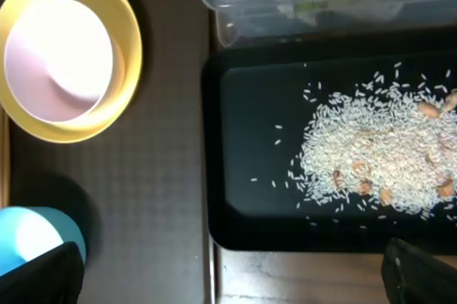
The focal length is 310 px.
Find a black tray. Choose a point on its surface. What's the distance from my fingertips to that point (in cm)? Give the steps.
Where the fingertips would meet: pixel (225, 268), depth ~ 9.5 cm
Black tray: pixel (254, 78), depth ~ 30.8 cm
Forward = object depth - fingertip depth = 30.8 - 9.5 = 21.3 cm
Right of the fingertips ~ 2.9 cm
Down from the fingertips ~ -11.4 cm
Total distance = sqrt(forward**2 + right**2 + down**2) = sqrt(21.3**2 + 2.9**2 + (-11.4)**2) = 24.3 cm
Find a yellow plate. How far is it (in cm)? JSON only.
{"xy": [39, 129], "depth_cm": 34.0}
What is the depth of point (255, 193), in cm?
31.5
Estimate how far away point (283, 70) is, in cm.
30.2
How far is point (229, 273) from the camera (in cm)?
32.7
